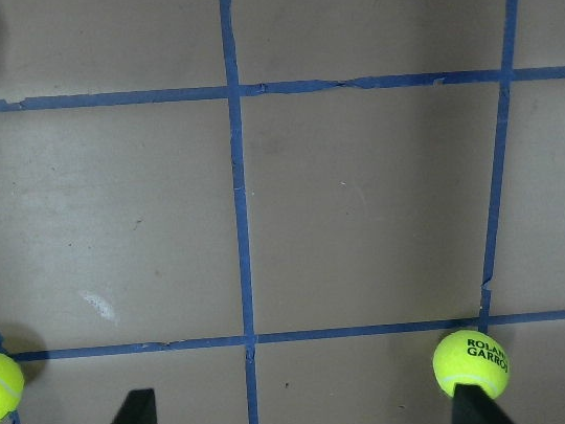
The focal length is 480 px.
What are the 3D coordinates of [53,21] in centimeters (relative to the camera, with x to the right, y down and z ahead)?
(-18.3, -15.3, 38.4)

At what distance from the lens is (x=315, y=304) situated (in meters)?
0.472

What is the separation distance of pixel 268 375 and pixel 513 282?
262 mm

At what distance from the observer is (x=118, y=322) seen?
46.0 centimetres

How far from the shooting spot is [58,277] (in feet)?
1.452

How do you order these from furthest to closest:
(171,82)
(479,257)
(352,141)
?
(479,257), (352,141), (171,82)

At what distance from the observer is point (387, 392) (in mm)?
507

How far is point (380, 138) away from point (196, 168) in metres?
0.165

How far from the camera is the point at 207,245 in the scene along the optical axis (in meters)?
0.446

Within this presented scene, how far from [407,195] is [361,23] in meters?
0.156

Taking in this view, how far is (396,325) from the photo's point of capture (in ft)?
1.597

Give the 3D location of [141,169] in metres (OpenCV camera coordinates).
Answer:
(-0.124, -0.038, 0.422)

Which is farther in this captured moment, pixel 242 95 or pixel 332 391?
pixel 332 391

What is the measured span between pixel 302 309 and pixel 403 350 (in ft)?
0.377

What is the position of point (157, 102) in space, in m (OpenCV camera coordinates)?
(-0.106, -0.093, 0.408)

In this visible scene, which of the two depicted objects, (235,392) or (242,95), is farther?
(235,392)

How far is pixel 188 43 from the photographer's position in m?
0.397

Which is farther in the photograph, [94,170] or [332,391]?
[332,391]

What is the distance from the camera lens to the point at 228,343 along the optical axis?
1.564 feet

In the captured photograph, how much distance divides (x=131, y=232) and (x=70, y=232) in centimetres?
5.4

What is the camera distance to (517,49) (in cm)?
42.2

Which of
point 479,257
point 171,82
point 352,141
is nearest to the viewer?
point 171,82

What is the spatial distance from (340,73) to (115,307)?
0.297m
